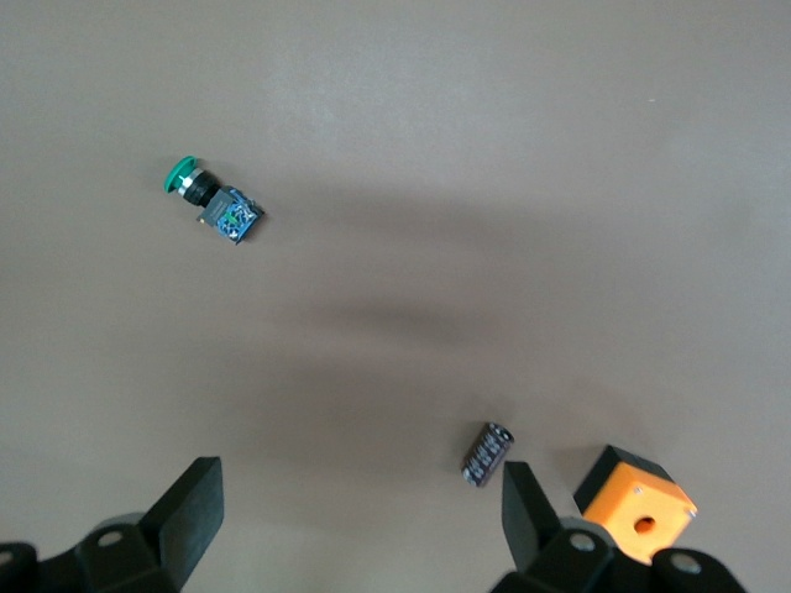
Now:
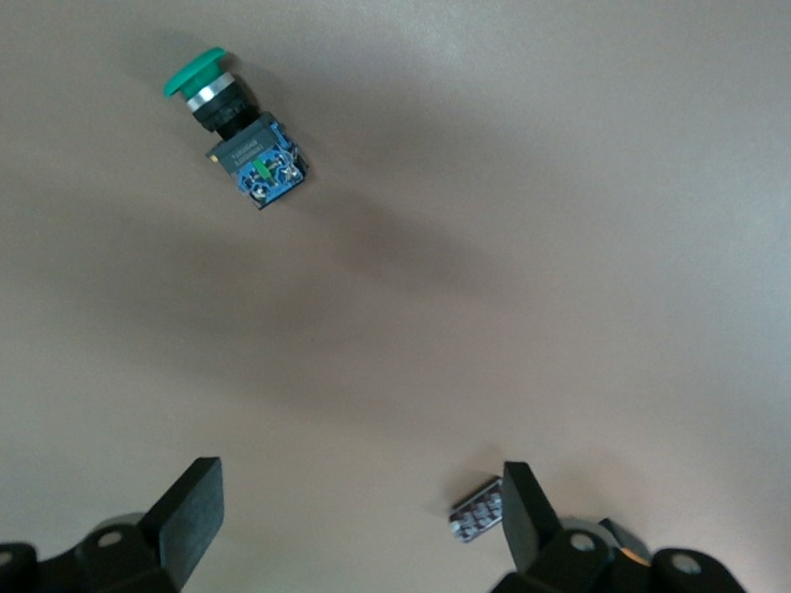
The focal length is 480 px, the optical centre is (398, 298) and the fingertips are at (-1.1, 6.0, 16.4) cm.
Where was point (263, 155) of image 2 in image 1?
[229, 209]
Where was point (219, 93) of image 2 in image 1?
[194, 180]
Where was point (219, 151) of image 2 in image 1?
[203, 215]
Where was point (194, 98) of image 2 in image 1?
[181, 187]
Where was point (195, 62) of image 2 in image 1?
[176, 166]
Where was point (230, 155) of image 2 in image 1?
[209, 214]
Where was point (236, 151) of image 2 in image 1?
[212, 211]
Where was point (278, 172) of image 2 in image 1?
[241, 217]
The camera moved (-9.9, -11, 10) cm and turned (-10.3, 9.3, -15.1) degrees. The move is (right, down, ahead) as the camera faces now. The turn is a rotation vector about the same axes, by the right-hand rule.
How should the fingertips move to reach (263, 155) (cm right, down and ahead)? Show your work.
Match in image 1: (229, 209)
Lens distortion: small
With the camera's turn undone = (229, 209) rotated by (10.3, -9.3, 15.1) degrees = (168, 47)
Parallax in y = 47 - 155 = -108 px
Pixels from centre = 47 - 298 = -251 px
Depth = (focal length * move down - pixels from centre * move ahead) / parallax = (480 * (-11) - (-251) * 10) / (-108) = (-5280 - (-2510)) / (-108) = -2770 / (-108) = 25.6 cm
Right of the camera = (x - centre x) * depth / focal length = (263 - 398) * 25.6 / 480 = -7.2 cm
Down from the camera = (y - centre y) * depth / focal length = (155 - 298) * 25.6 / 480 = -7.6 cm
From the fingertips = (right, down, depth) - fingertips = (-7.2, -7.6, 25.6) - (-1.1, 6.0, 16.4) = (-6.1, -13.6, 9.2) cm
Would the fingertips close on that exact spot? no
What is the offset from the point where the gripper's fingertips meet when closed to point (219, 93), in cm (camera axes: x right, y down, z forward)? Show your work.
Match in image 1: (194, 180)
Lens distortion: small
With the camera's turn undone = (194, 180) rotated by (10.3, -9.3, 15.1) degrees = (132, -2)
Parallax in y = -2 - 93 = -95 px
Pixels from centre = -2 - 298 = -300 px
Depth = (focal length * move down - pixels from centre * move ahead) / parallax = (480 * (-11) - (-300) * 10) / (-95) = (-5280 - (-3000)) / (-95) = -2280 / (-95) = 24.0 cm
Right of the camera: about -9.1 cm
Down from the camera: about -10.4 cm
From the fingertips = (right, down, depth) - fingertips = (-9.1, -10.4, 24.0) - (-1.1, 6.0, 16.4) = (-8.0, -16.4, 7.6) cm
Would the fingertips close on that exact spot? no
